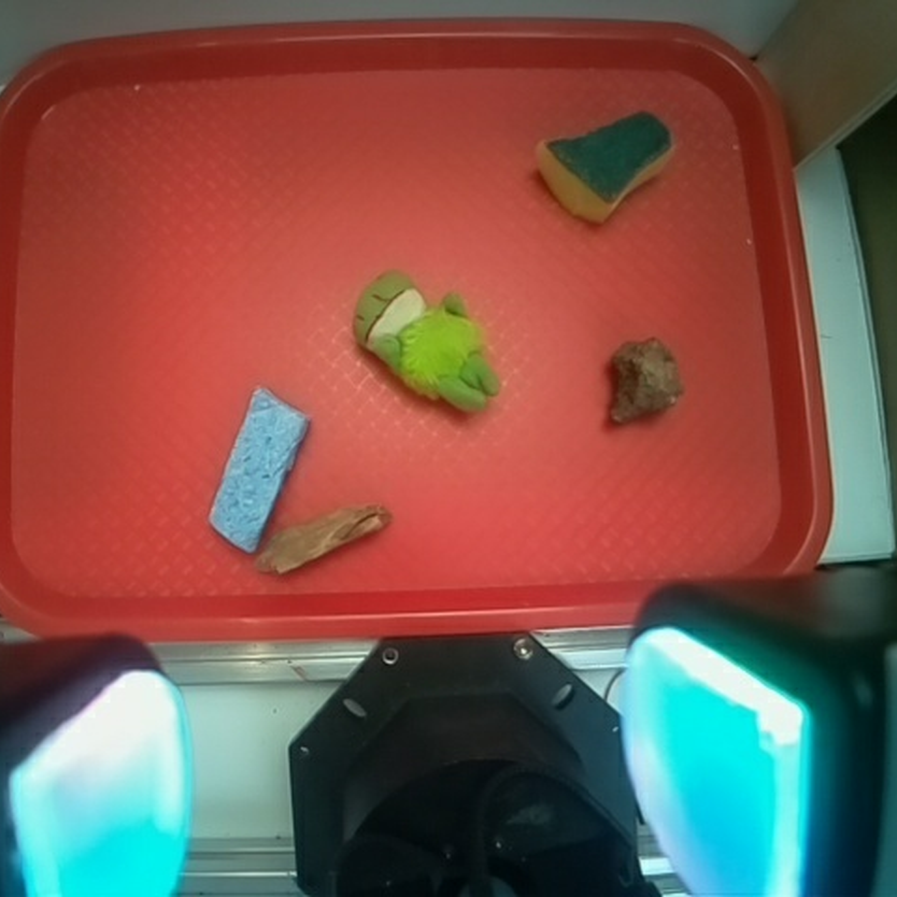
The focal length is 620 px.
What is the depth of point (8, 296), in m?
0.295
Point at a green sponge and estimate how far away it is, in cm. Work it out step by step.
Location: (610, 163)
Endpoints: (555, 198), (649, 112)
Span in the image = sqrt((649 - 555)^2 + (198 - 112)^2) = 127 px
Real span ≈ 5.7 cm
Distance from the camera = focal length * real span / span in the image = 620 * 5.7 / 127 = 27.8 cm
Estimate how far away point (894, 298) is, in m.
0.297
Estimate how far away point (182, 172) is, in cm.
30.5
